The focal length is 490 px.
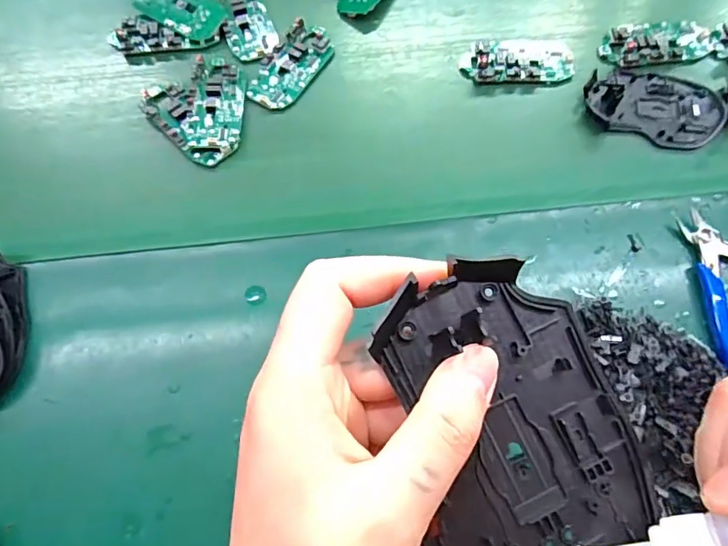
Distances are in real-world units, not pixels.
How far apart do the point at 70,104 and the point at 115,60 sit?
0.057 meters

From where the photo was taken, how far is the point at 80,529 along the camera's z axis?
1.007ft

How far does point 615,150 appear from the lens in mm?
403

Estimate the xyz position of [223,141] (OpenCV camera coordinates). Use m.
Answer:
(-0.115, -0.108, 0.395)

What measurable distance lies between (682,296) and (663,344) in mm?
49

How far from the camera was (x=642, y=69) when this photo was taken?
1.397ft

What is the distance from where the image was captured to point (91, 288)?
36.0 centimetres

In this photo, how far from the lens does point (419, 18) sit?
45.8cm

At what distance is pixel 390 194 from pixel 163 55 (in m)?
0.250

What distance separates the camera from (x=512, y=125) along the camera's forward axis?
0.418m

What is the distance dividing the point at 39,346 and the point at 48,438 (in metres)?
0.063

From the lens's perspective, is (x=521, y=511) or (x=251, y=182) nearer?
(x=521, y=511)

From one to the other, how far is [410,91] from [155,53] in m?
0.235

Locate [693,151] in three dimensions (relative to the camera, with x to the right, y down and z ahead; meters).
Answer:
(0.276, -0.102, 0.405)

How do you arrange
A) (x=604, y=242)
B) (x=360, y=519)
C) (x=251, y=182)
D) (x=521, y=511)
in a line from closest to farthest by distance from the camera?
(x=360, y=519), (x=521, y=511), (x=604, y=242), (x=251, y=182)

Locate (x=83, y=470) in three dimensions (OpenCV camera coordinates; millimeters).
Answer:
(-181, 127, 318)

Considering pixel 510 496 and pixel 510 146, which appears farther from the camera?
pixel 510 146

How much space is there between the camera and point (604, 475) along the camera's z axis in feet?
0.500

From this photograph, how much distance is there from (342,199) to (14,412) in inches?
11.02

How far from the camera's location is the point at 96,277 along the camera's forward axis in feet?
1.193

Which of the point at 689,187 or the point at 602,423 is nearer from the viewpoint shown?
the point at 602,423

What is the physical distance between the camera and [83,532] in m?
0.307

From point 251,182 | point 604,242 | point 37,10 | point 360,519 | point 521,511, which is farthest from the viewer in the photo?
point 37,10
